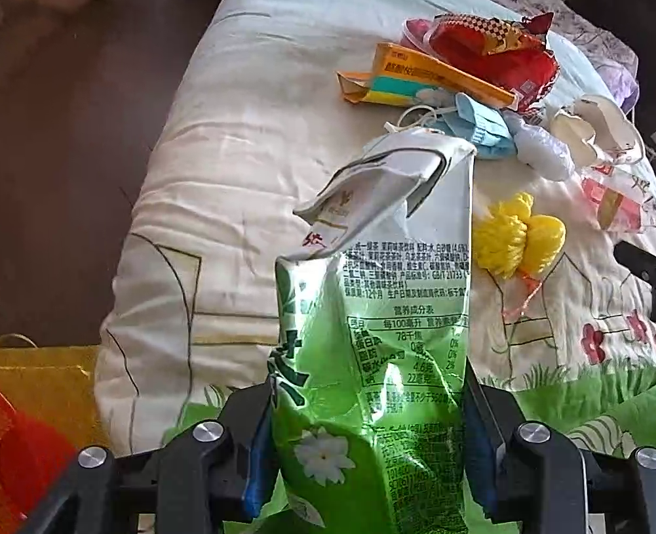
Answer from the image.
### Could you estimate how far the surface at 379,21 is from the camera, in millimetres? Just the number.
314

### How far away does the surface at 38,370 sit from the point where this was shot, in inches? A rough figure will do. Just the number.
17

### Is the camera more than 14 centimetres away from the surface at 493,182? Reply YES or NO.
YES

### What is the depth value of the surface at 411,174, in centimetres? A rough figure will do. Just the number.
9

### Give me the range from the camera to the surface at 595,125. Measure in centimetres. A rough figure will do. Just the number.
30

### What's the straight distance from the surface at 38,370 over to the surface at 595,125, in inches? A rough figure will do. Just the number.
28

